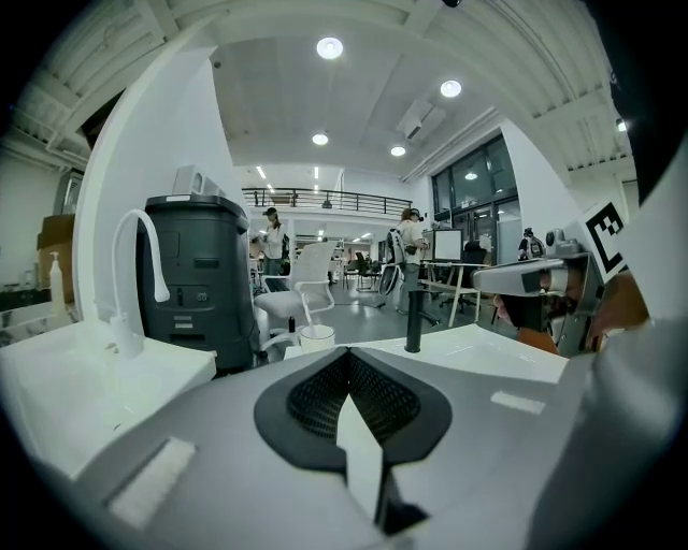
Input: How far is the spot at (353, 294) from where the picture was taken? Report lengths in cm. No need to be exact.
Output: 347 cm
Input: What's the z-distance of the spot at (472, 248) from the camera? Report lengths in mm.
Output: 2409 mm
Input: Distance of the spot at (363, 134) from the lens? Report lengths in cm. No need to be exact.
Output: 451 cm
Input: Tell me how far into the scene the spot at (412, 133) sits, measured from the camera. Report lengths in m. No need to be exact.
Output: 3.60 m
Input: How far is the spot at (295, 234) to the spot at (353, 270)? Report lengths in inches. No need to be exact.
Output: 116 in
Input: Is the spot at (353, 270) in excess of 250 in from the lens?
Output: No
